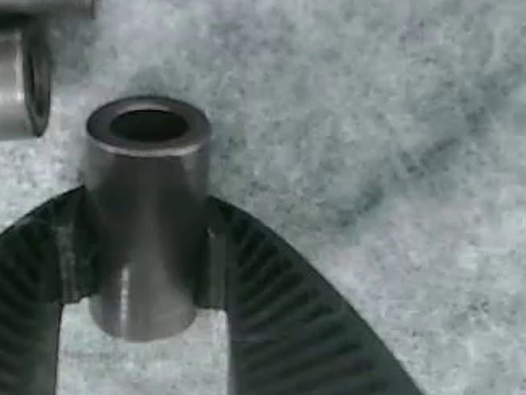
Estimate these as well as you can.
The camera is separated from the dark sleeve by 9.9 centimetres.
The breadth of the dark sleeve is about 1.7 centimetres.
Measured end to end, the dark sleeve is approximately 3.8 centimetres.
